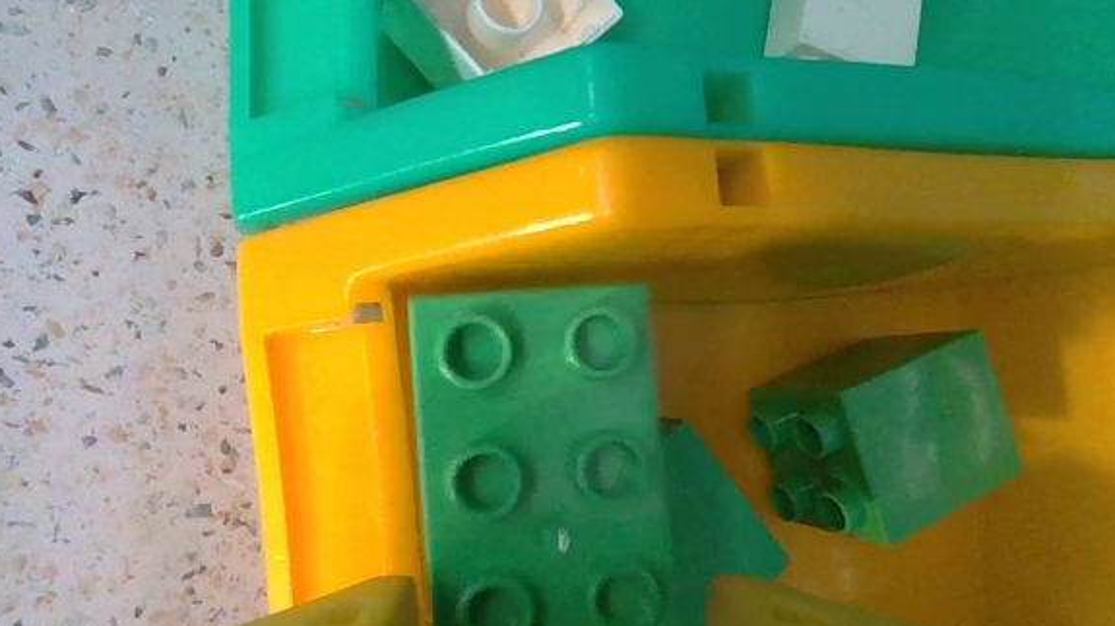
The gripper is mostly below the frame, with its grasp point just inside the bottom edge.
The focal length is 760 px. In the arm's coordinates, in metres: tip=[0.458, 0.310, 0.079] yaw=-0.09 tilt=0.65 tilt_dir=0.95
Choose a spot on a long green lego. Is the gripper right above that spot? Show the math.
Long green lego: at (540, 481)
Going straight down, the gripper lands at: (562, 615)
Offset right in the image ≈ -0.004 m
Offset up in the image ≈ 0.017 m
Image right, in the arm's axes = (cos(yaw), sin(yaw)) = (cos(-0.09), sin(-0.09)) = (0.996, -0.090)
Image up, in the arm's axes = (-sin(yaw), cos(yaw)) = (0.090, 0.996)
Move = offset right × image right + offset up × image up = -0.004 × (0.996, -0.090) + 0.017 × (0.090, 0.996) = (-0.002, 0.017) m
Target = tip + move = (0.458, 0.310) + (-0.002, 0.017) = (0.456, 0.327) m
Distance to move = √((-0.002)² + 0.017²) = 0.017 m
Lined up (within 0.02 m)? 0.017 < 0.02, so yes
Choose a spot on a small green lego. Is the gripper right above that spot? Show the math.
Small green lego: at (879, 431)
Going straight down, the gripper lands at: (562, 615)
Offset right in the image ≈ 0.076 m
Offset up in the image ≈ 0.020 m
Image right, in the arm's axes = (cos(yaw), sin(yaw)) = (cos(-0.09), sin(-0.09)) = (0.996, -0.090)
Image up, in the arm's axes = (-sin(yaw), cos(yaw)) = (0.090, 0.996)
Move = offset right × image right + offset up × image up = 0.076 × (0.996, -0.090) + 0.020 × (0.090, 0.996) = (0.077, 0.013) m
Target = tip + move = (0.458, 0.310) + (0.077, 0.013) = (0.535, 0.323) m
Distance to move = √(0.077² + 0.013²) = 0.078 m
Lined up (within 0.02 m)? 0.078 ≥ 0.02, so no
